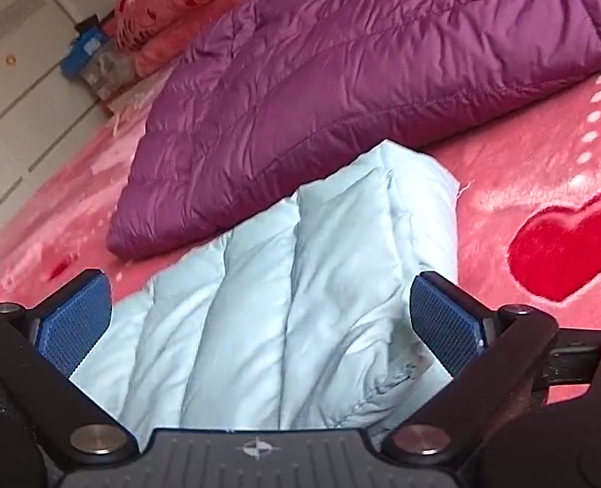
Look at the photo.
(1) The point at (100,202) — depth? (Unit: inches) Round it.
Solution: 31 in
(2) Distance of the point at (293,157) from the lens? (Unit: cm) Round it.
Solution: 37 cm
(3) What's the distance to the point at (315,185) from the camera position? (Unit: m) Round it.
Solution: 0.27 m
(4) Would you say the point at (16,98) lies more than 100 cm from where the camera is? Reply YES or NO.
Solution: YES
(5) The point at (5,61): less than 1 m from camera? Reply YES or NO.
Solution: NO
